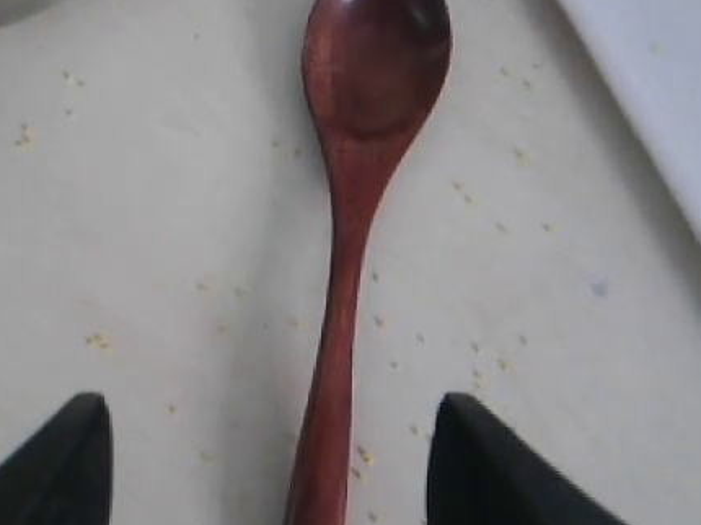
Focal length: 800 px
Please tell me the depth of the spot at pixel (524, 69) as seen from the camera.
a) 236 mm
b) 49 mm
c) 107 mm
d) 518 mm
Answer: a) 236 mm
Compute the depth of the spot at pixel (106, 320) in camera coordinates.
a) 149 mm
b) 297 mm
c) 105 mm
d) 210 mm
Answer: d) 210 mm
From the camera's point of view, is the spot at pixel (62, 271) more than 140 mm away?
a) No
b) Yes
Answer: b) Yes
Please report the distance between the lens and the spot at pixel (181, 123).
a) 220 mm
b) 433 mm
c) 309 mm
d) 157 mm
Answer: a) 220 mm
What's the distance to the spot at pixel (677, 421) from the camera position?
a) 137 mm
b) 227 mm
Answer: b) 227 mm
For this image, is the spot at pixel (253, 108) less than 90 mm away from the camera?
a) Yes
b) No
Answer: b) No
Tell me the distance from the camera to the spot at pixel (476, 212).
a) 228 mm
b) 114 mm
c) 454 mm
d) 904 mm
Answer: a) 228 mm
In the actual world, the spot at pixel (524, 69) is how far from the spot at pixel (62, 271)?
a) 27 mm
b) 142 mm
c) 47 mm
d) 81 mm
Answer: b) 142 mm
